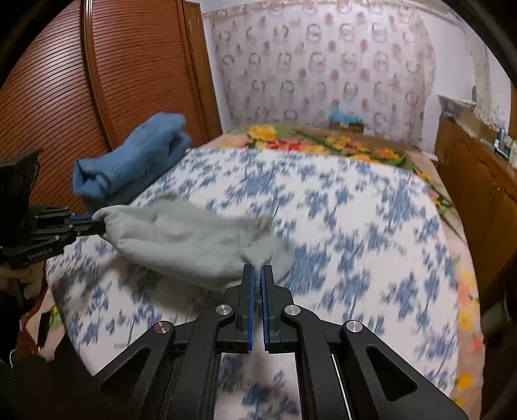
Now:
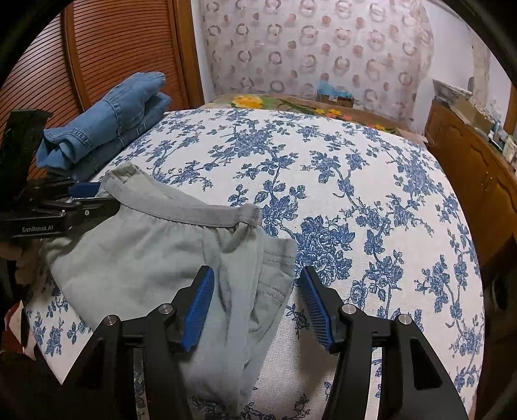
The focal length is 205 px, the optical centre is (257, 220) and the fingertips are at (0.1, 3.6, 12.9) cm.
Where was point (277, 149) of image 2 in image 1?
[278, 188]
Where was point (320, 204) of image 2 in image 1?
[307, 234]
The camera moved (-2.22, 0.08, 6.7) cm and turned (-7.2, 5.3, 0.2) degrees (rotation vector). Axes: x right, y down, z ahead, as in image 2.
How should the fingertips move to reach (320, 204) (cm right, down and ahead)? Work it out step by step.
Match in image 1: (307, 234)
Lens distortion: small
With the camera's turn undone = (307, 234) rotated by (7.2, -5.3, -0.2) degrees = (287, 208)
Shift in x = 287 − 320 = -33 px
Pixels from centre = 287 − 257 = 30 px
Depth = (focal length × move right − pixels from centre × move ahead) ÷ shift = (205 × (-2.22) − 30 × 6.7) ÷ (-33) = (-455.1 − 201) ÷ (-33) = -656.1 ÷ (-33) = 19.9 cm
Right of the camera ≈ 6.4 cm
Down from the camera ≈ -1.7 cm
Offset = (right, down, depth) − fingertips = (6.4, -1.7, 19.9) − (0.1, 3.6, 12.9) = (6.3, -5.3, 7.0) cm
Would the fingertips close on that exact spot? no
